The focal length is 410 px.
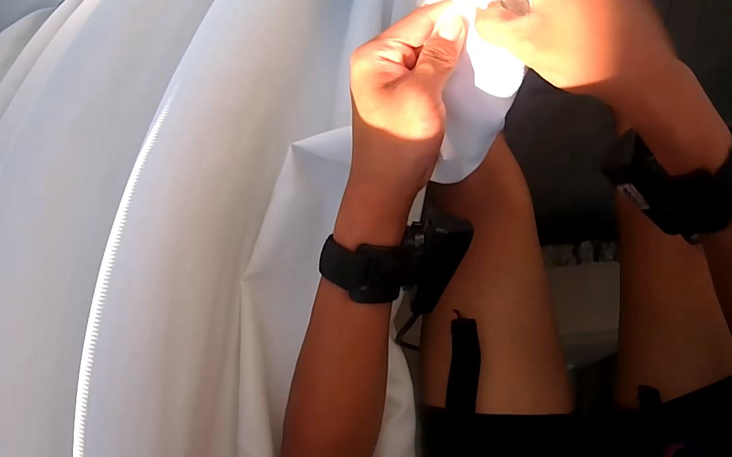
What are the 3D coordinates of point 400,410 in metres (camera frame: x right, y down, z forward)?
(0.027, 0.159, 0.329)

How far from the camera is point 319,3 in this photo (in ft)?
1.418

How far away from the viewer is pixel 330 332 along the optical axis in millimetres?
245

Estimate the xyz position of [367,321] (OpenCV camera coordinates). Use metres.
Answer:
(0.000, 0.057, 0.244)

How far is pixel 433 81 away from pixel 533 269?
0.767 ft

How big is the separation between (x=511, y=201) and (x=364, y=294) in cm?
20.8

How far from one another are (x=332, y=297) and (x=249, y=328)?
0.320 ft

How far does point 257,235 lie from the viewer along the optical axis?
32.1 cm

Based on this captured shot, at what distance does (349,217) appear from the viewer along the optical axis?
232mm

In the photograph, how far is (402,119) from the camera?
0.205m

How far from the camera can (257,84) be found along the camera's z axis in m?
0.305

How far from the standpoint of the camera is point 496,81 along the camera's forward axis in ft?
0.728

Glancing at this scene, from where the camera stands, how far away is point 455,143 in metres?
0.260

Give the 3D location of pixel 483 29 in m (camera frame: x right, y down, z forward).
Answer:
(0.058, -0.102, 0.184)

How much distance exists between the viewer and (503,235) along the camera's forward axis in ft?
1.183
